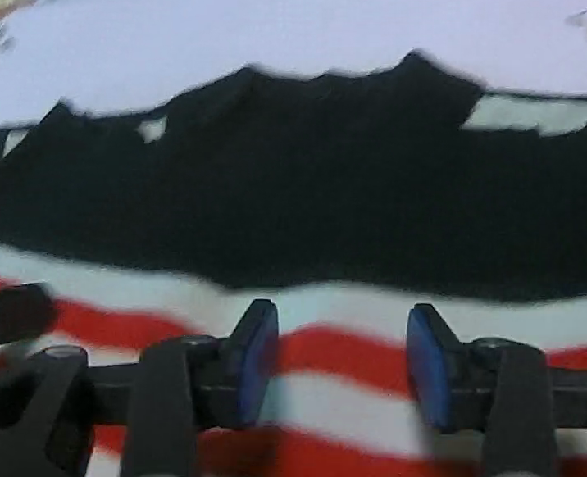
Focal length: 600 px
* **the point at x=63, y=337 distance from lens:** 8.4 in
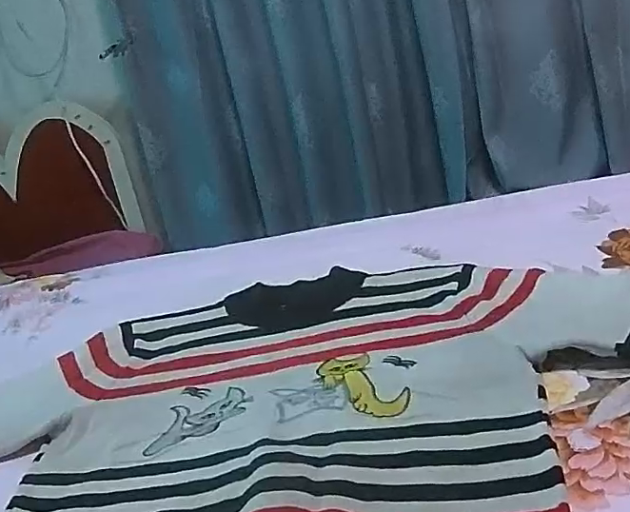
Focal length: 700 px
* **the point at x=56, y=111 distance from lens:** 78.3 in
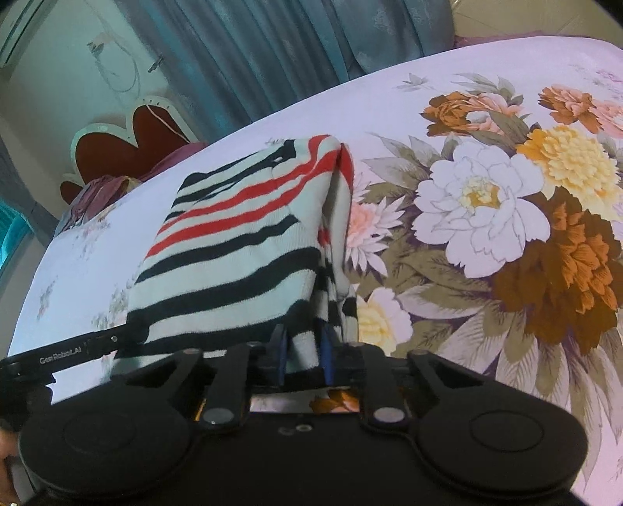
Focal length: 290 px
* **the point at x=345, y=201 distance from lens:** 9.8 in
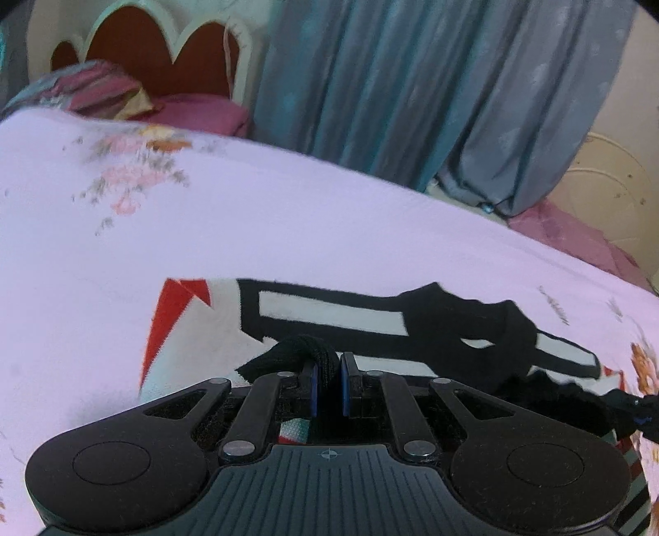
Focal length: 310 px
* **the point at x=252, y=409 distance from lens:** 3.0 in
